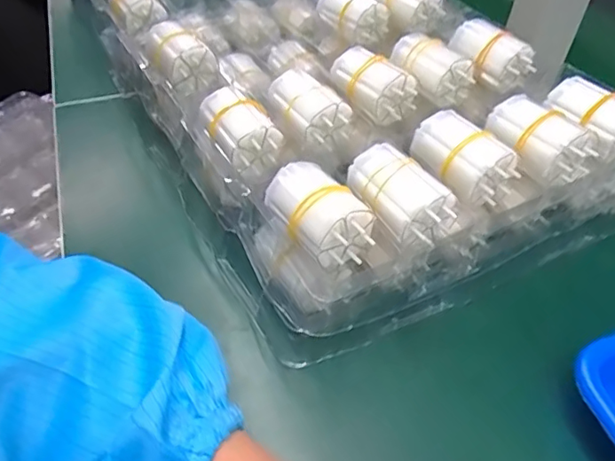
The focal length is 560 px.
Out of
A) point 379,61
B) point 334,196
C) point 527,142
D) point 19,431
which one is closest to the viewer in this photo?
point 19,431

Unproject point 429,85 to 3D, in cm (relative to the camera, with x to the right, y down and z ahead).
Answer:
(8.5, -10.3, 40.9)

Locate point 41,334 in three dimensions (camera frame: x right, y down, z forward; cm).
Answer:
(-11.4, 4.4, 22.9)

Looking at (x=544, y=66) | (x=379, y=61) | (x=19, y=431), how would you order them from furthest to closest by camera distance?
1. (x=544, y=66)
2. (x=379, y=61)
3. (x=19, y=431)

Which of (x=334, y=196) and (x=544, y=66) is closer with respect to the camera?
(x=334, y=196)

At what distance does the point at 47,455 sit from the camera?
0.723 feet

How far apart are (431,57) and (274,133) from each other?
13.9 centimetres

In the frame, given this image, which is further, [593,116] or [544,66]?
[544,66]

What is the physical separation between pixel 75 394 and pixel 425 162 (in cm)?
25.4

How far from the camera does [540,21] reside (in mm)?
480

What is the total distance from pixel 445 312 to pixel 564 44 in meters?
0.285

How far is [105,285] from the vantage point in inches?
10.11

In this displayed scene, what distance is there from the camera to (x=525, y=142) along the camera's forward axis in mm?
359

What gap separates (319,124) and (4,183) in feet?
1.892

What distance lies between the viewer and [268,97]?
398mm

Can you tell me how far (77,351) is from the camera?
226mm

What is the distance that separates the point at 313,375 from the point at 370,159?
0.427 ft

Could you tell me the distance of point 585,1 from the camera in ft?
1.560

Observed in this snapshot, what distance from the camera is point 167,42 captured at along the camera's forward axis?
420 millimetres

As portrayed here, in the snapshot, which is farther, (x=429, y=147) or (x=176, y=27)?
(x=176, y=27)

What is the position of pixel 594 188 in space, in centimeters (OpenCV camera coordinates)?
(18.0, -2.6, 37.0)

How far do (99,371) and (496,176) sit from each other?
9.60 inches

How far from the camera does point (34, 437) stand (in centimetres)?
22.2
